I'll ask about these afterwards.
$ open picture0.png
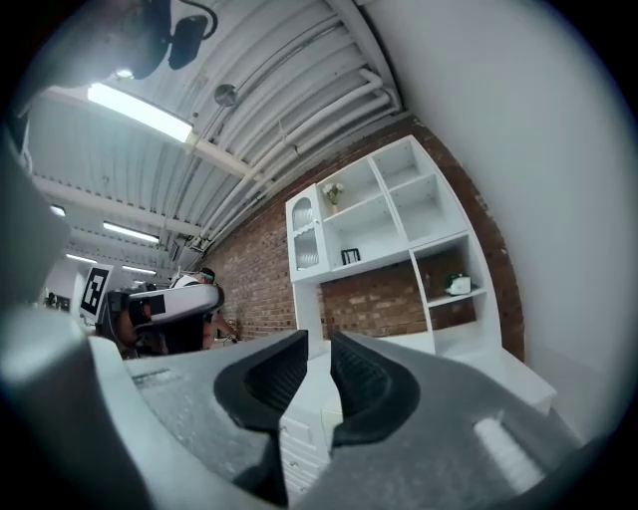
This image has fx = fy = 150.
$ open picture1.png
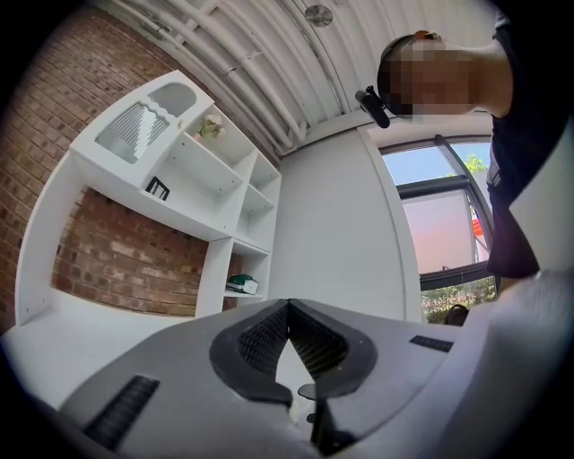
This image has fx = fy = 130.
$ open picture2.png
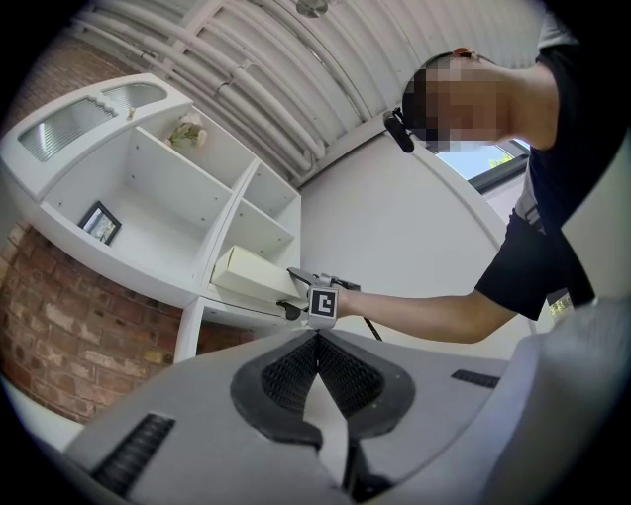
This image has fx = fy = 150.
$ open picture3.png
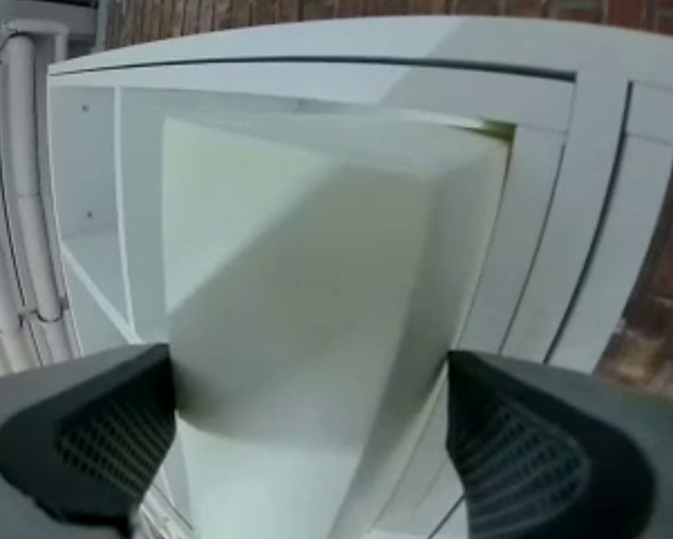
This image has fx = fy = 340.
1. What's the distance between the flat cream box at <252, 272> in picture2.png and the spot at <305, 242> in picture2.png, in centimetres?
88.6cm
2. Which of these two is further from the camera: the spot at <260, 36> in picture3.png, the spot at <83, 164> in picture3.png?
The spot at <83, 164> in picture3.png
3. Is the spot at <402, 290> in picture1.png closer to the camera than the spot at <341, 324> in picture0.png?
Yes
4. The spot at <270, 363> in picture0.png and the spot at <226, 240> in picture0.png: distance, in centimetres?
326.5cm
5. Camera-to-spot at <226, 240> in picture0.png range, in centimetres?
276.7cm
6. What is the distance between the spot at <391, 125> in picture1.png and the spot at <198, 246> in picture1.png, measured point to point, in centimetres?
220.0cm
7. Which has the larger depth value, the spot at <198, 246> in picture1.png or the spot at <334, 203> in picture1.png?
The spot at <334, 203> in picture1.png
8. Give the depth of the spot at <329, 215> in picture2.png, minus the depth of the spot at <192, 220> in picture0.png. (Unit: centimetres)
-166.0cm
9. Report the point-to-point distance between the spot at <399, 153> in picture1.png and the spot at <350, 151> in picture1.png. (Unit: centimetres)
72.7cm
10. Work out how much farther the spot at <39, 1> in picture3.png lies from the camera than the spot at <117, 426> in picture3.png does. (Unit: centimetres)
69.3cm
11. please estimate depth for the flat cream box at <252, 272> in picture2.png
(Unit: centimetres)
29.5cm
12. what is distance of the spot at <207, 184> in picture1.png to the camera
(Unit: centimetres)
74.4cm
